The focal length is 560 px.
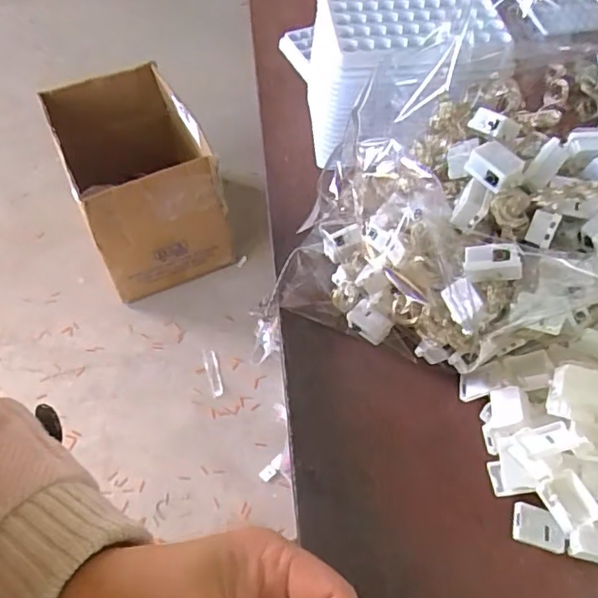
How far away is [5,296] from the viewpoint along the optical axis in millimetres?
1270

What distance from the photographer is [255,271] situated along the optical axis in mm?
1264

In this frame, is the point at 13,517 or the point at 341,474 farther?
the point at 341,474

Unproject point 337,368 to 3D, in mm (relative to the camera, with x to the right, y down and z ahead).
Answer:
(24, 44, 361)

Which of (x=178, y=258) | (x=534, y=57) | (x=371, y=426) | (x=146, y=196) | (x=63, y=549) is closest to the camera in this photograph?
(x=63, y=549)

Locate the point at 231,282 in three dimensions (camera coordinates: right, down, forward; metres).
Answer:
(-0.152, -0.037, 1.266)

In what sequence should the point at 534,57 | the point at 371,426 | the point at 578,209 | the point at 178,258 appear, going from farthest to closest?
the point at 178,258 → the point at 534,57 → the point at 371,426 → the point at 578,209

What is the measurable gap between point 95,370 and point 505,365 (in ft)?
3.262

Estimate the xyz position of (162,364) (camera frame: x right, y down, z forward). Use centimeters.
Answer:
(-28.2, 13.6, 116.5)

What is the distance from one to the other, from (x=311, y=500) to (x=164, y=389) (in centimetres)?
87.6

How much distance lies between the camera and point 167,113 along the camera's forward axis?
128.3 centimetres

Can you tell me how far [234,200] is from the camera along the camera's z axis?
1424mm

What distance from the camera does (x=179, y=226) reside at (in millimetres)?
1149

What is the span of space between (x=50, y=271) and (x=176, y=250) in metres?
0.335

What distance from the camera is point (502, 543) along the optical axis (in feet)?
0.980

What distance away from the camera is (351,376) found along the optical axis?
14.04 inches

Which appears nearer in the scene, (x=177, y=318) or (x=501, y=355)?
(x=501, y=355)

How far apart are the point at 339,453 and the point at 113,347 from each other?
3.110 ft

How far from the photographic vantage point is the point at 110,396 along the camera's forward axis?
1.139 meters

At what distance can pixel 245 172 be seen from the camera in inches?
61.11

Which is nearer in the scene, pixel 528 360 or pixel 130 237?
pixel 528 360

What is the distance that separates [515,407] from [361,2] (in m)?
0.305

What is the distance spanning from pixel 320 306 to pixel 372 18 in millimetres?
212
